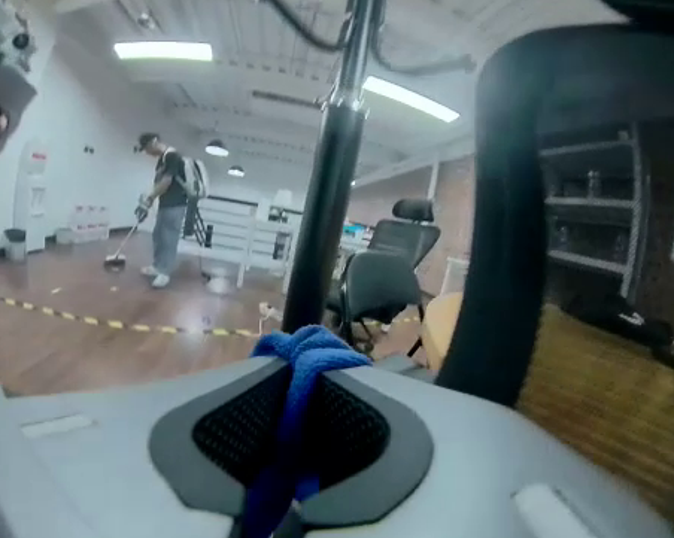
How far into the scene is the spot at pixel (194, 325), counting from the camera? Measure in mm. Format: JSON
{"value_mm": 1449}

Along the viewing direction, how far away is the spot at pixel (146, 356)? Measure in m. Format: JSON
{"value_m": 0.966}

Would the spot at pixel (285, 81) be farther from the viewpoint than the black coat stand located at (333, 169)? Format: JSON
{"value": true}

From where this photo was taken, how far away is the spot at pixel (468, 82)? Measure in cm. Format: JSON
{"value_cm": 212.7}

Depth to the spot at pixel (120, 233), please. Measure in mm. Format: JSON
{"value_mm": 3124}

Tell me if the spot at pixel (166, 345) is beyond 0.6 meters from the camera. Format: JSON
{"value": true}

